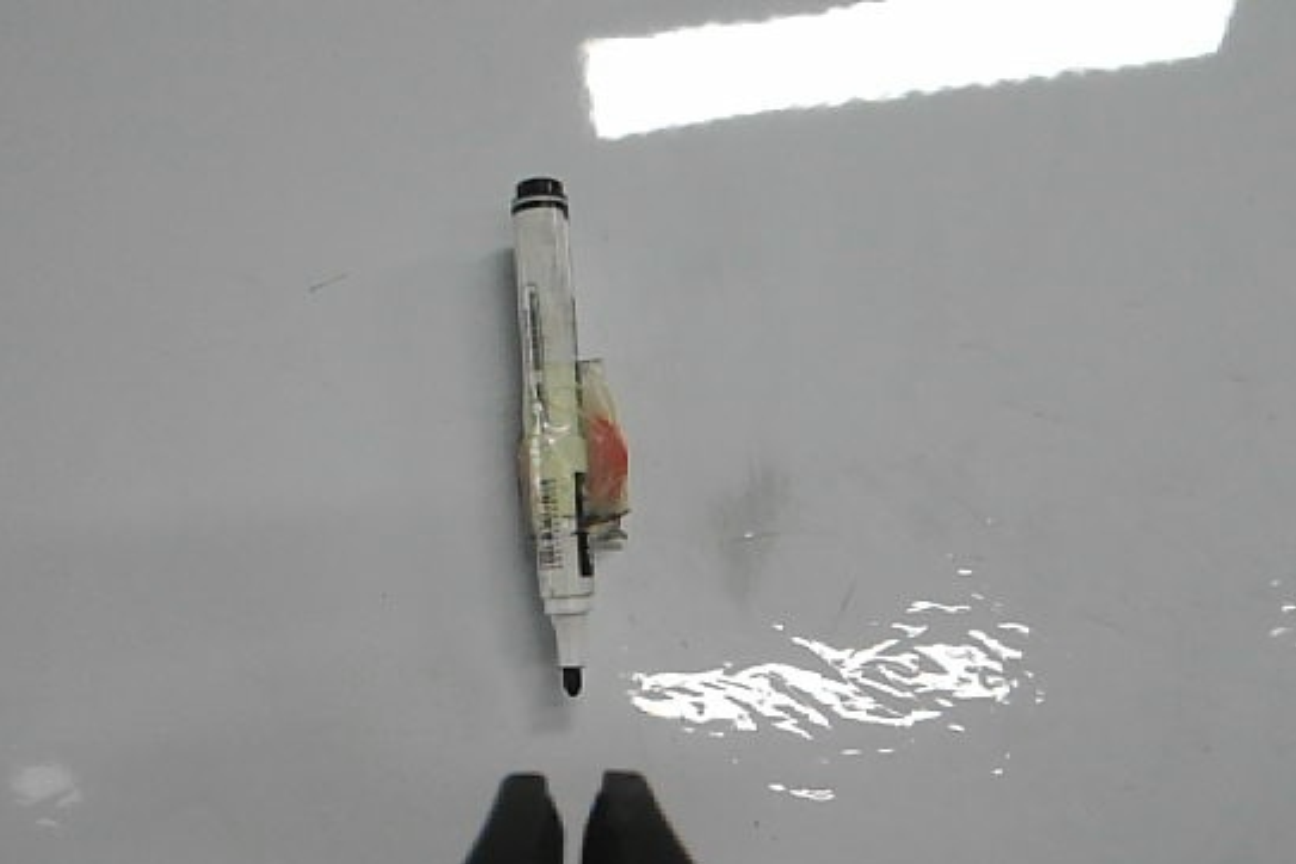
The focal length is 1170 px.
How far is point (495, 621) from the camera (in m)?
0.33
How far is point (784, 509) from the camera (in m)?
0.33
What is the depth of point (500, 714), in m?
0.33
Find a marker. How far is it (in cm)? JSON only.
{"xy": [540, 213], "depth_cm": 30.7}
